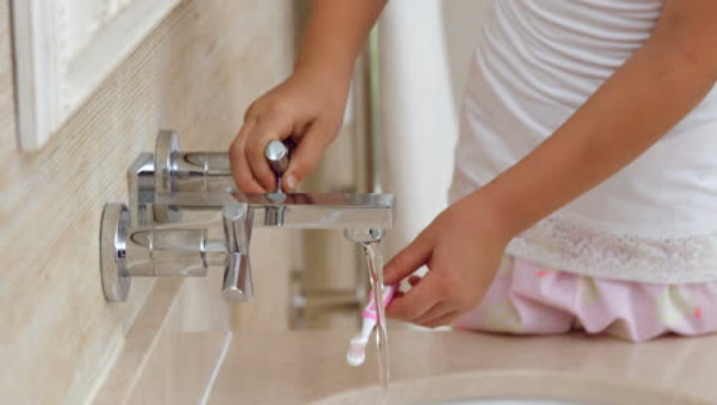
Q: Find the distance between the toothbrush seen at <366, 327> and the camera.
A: approximately 1319 millimetres
